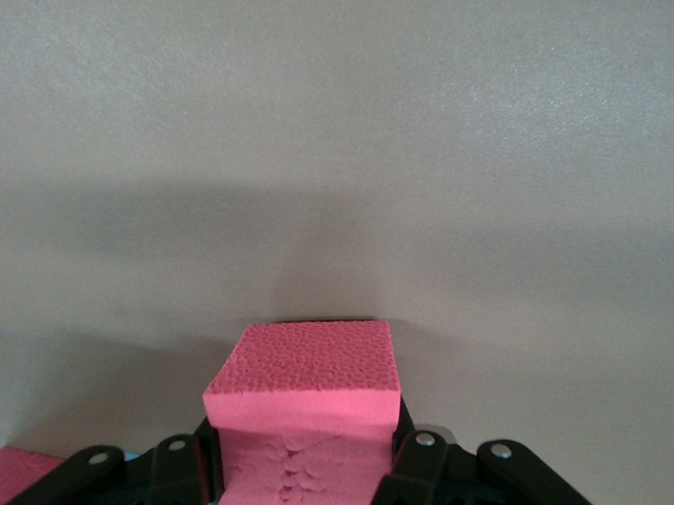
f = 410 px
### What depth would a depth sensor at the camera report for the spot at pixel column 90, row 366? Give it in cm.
~19.9 cm

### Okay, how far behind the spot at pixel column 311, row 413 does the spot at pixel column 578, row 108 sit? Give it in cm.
~4.4 cm

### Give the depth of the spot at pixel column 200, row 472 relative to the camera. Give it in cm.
~10.4 cm

